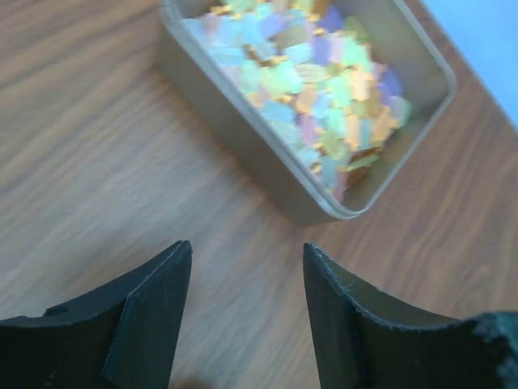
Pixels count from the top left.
### side-to-side offset of the metal tin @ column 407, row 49 from fingertips
Answer in a sentence.
Lining my fingers up with the metal tin takes a sideways move of 13.9 centimetres right.

### Along the gripper's forward direction, how far do the fingertips have left to the metal tin? Answer in a sentence.
The forward distance from the fingertips along the approach axis to the metal tin is 20.7 centimetres.

